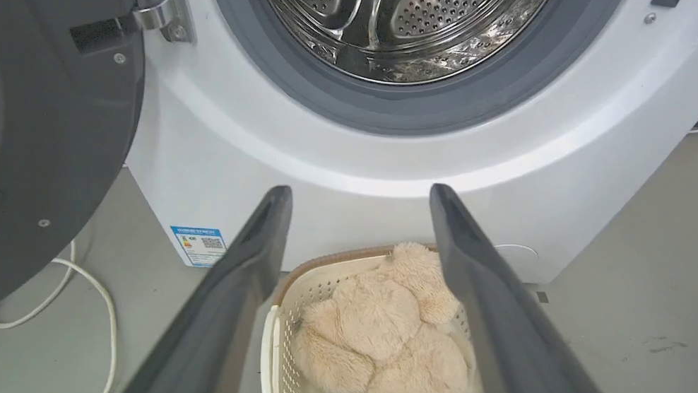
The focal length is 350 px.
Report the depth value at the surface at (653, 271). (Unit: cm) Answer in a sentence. The distance between the lens and the surface at (653, 271) is 61.8 centimetres.
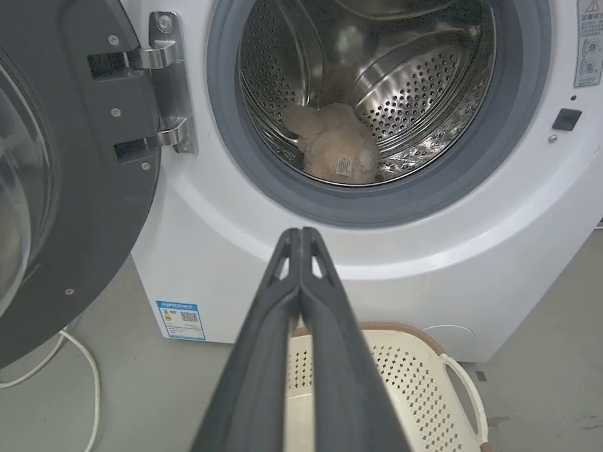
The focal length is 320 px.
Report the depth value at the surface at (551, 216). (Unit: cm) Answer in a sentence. The distance between the lens and the surface at (551, 216) is 36.3 centimetres.
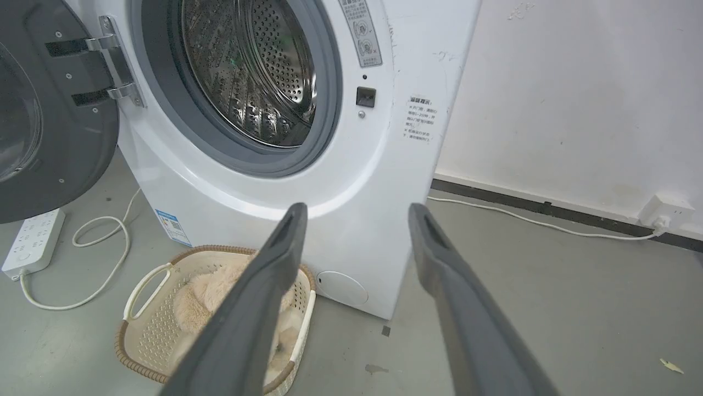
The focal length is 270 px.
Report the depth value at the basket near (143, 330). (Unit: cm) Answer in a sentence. The distance between the lens and the basket near (143, 330) is 45.1 centimetres.
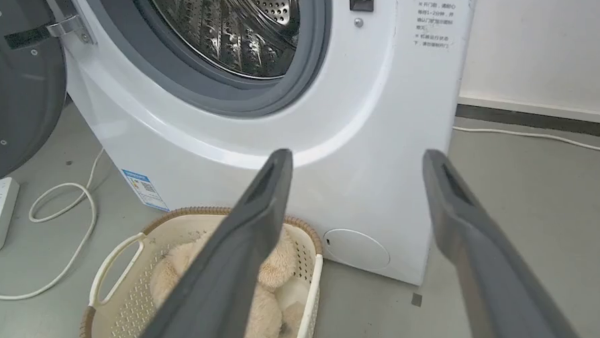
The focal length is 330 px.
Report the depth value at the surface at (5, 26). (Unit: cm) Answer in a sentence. The distance between the lens and the surface at (5, 26) is 42.5 centimetres.
